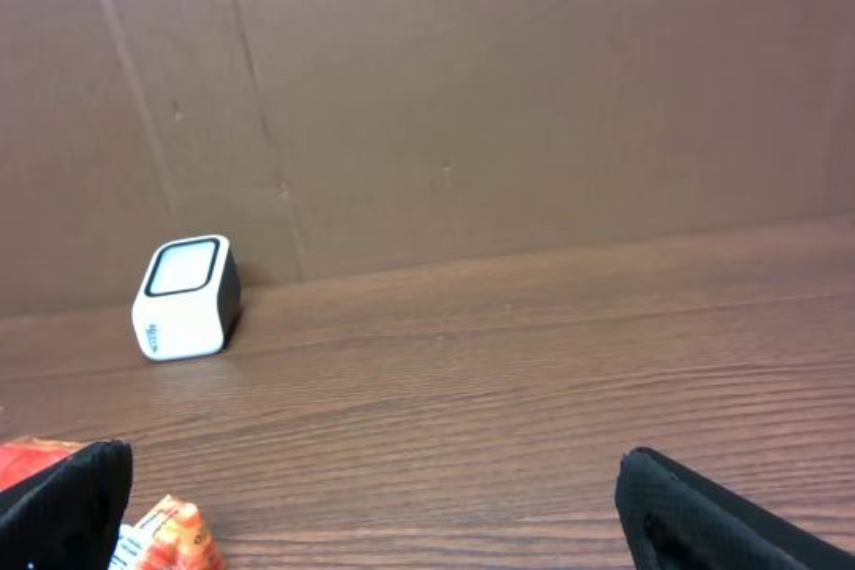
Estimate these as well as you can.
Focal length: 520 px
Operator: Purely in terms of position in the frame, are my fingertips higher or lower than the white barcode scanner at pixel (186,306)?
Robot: lower
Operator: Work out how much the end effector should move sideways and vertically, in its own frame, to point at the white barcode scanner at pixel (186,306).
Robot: left 187 mm, down 159 mm
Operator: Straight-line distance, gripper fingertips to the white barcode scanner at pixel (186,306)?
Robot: ~449 mm
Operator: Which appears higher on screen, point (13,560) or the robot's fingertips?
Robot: the robot's fingertips
